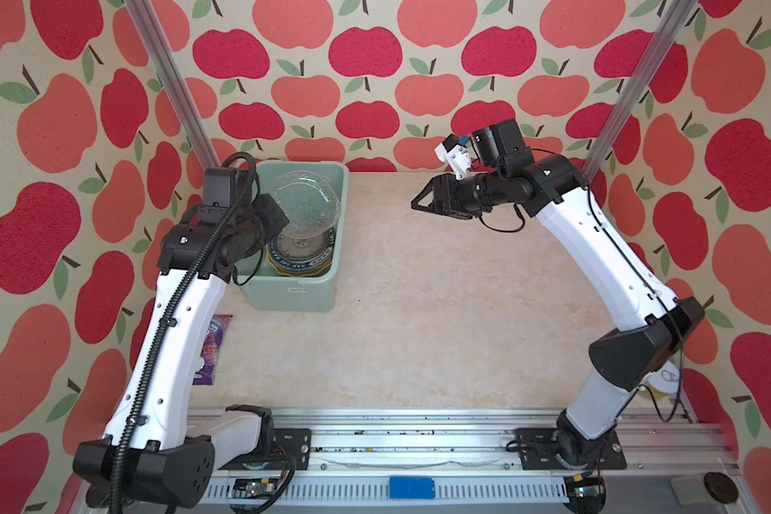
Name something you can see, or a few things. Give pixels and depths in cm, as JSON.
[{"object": "clear glass plate", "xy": [377, 233], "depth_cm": 109.5}]
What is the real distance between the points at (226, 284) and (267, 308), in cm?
49.7
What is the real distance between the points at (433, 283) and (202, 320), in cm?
65.5
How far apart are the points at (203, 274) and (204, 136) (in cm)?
82.1
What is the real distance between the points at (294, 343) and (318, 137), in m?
0.594
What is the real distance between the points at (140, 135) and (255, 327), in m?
0.519
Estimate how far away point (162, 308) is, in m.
0.427
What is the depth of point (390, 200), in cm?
118.6
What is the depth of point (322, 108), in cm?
108.5
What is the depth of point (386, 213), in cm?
115.0
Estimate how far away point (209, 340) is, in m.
0.872
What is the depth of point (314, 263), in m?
0.986
